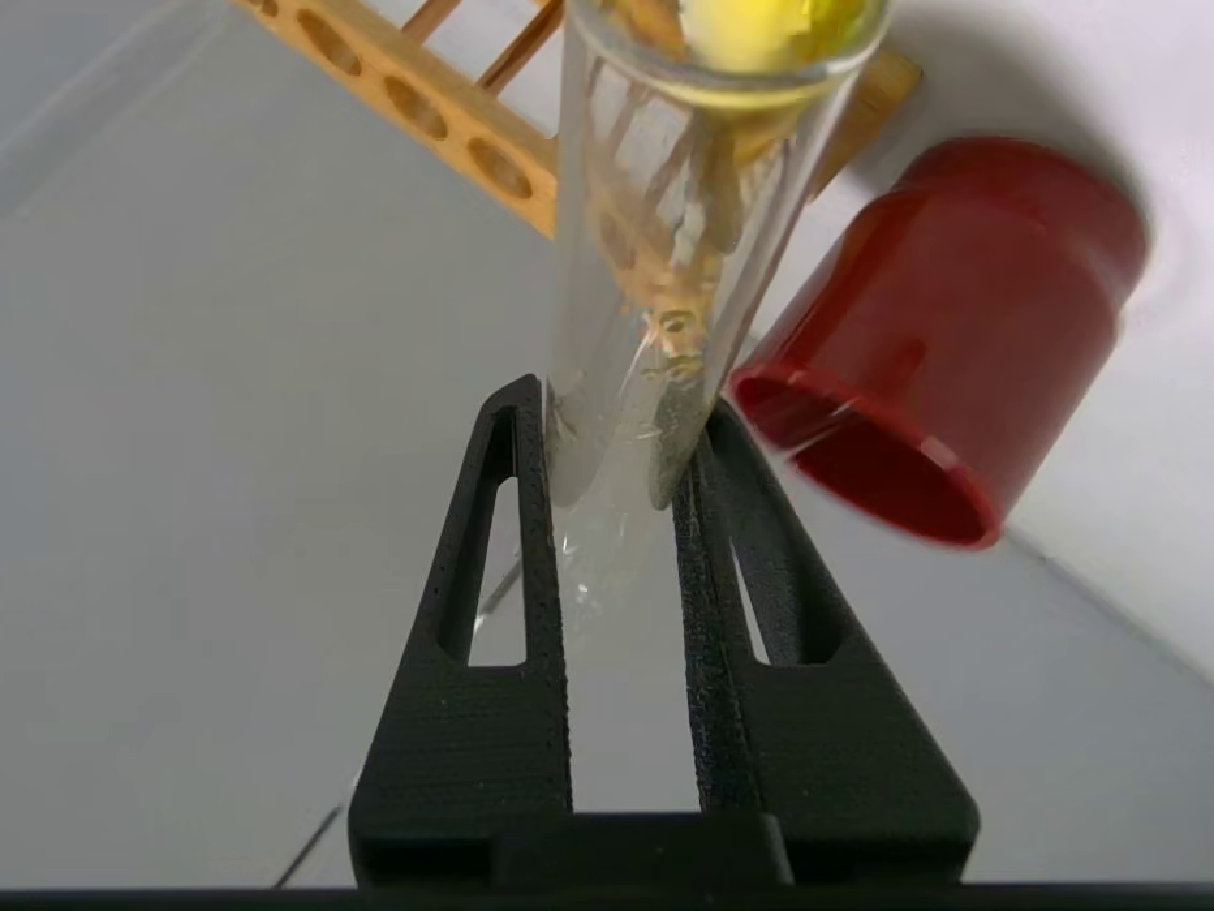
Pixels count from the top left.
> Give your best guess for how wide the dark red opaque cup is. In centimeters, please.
7.3 centimetres
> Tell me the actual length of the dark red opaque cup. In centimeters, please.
11.3 centimetres
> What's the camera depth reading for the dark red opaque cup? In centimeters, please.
20.0 centimetres
